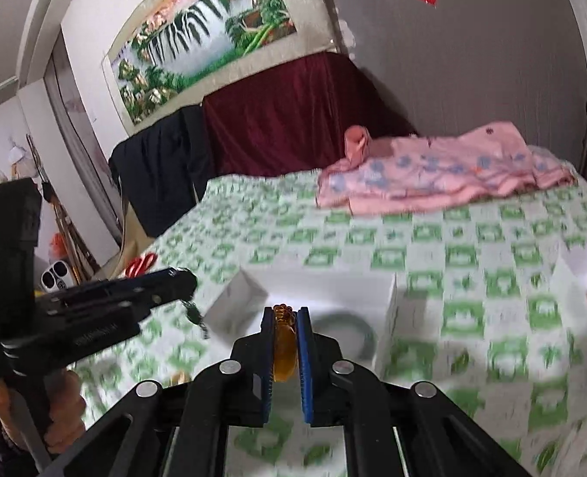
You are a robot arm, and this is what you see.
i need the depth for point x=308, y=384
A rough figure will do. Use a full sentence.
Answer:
In this image, the depth of point x=308, y=384 is roughly 7 cm.
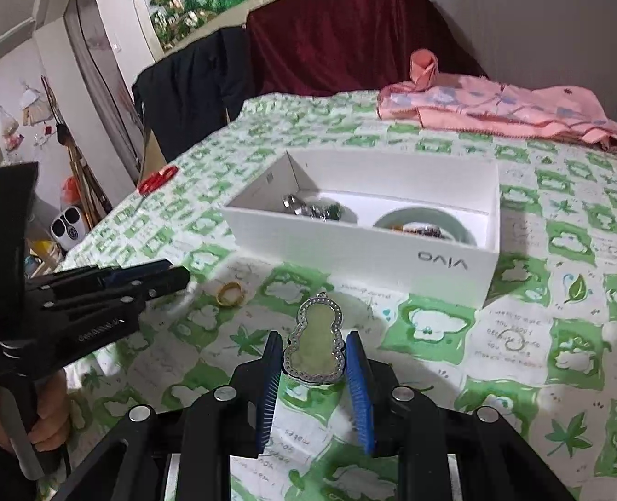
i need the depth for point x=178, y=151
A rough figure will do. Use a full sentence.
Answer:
In this image, the depth of point x=178, y=151 is roughly 94 cm.
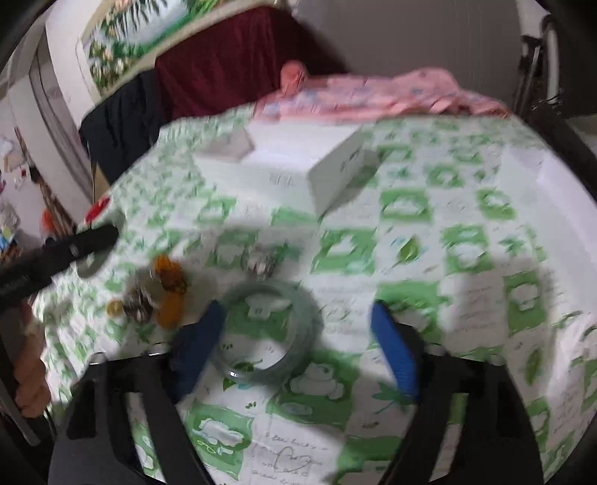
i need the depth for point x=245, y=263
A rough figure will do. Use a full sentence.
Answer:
In this image, the depth of point x=245, y=263 is roughly 17 cm.
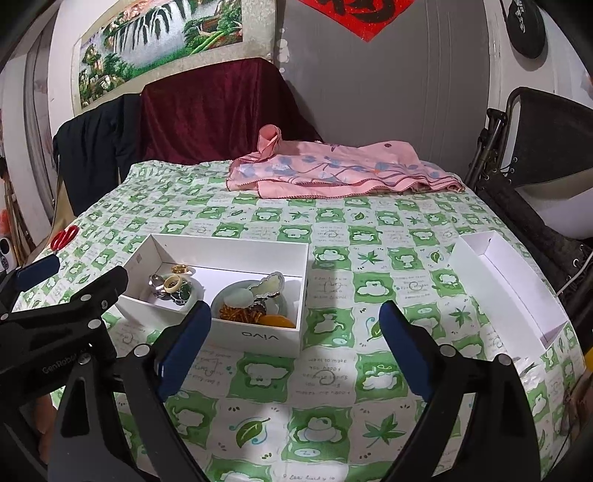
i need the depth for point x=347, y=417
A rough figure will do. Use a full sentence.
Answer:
In this image, the depth of point x=347, y=417 is roughly 12 cm.
